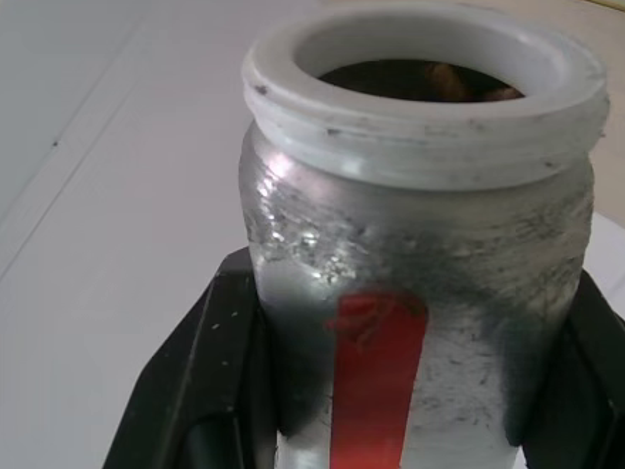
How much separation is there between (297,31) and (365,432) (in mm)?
51

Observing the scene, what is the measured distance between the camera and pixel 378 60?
7.2cm

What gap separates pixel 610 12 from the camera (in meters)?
0.197

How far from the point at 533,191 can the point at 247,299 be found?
0.039m

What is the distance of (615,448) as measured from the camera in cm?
6.2

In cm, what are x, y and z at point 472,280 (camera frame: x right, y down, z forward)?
(1.7, 0.5, 5.9)

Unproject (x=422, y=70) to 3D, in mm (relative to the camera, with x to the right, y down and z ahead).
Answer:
(15, -22, 73)

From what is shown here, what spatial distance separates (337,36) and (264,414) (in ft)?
0.161

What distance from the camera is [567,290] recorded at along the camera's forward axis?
66mm

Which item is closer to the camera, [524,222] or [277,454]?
[524,222]

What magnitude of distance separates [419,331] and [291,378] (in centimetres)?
2.1

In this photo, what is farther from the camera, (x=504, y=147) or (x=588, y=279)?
(x=588, y=279)

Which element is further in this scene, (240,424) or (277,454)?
(277,454)

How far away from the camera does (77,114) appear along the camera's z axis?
96.7 cm

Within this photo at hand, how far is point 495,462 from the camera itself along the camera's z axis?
0.079 m

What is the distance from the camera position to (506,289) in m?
0.060

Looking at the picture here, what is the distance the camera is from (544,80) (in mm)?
65

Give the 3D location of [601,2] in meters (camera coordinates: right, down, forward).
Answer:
(0.105, -0.085, 0.195)

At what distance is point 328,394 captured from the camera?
71 millimetres

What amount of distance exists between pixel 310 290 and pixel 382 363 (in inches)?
0.47

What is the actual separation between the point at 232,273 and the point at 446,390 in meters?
0.033
